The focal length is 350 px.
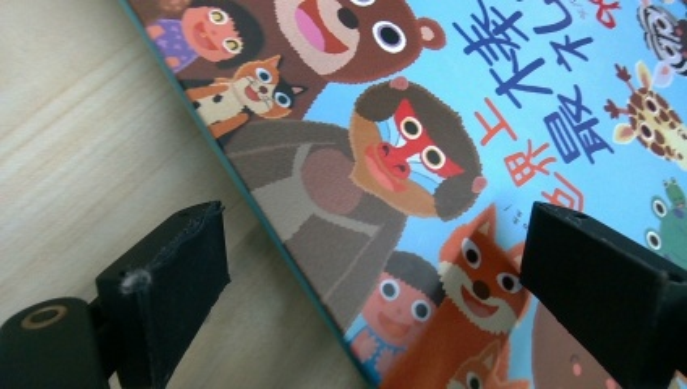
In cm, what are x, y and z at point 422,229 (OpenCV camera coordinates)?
(2.0, 0.9, 9.0)

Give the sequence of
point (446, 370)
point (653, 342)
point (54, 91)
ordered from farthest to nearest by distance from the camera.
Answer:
point (54, 91) → point (446, 370) → point (653, 342)

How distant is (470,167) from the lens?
0.370ft

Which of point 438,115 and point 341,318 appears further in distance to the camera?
point 438,115

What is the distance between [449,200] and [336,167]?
33 mm

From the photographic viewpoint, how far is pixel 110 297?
56 millimetres

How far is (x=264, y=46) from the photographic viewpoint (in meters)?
0.088

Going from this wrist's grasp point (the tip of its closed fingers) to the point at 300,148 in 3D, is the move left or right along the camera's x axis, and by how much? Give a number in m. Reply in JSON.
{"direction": "left", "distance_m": 0.020}

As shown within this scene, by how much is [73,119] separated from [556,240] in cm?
14.0

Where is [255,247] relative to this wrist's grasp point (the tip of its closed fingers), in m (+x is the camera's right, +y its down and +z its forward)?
(-0.039, 0.010, 0.002)

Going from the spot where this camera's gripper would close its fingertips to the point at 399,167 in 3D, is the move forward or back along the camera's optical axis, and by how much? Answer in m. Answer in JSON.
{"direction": "back", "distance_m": 0.021}

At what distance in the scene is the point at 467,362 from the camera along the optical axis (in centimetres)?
8.5

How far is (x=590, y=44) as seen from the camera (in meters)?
0.151

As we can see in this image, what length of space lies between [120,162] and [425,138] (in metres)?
0.095

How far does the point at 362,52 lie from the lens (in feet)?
0.318

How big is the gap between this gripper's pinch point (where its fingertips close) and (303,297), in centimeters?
3.5

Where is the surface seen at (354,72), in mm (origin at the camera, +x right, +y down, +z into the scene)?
(3, -33, 94)

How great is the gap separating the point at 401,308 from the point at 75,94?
0.385ft

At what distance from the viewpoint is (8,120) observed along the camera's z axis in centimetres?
10.2

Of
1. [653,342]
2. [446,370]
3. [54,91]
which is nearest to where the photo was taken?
[653,342]

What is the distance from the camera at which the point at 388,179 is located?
0.090 meters

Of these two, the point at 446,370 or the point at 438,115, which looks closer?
the point at 446,370

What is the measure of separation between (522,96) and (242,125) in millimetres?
101

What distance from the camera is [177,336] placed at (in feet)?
0.219

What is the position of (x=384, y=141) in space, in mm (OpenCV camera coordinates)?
(11, -14, 96)

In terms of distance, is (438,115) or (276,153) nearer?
(276,153)

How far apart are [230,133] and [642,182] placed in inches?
6.21
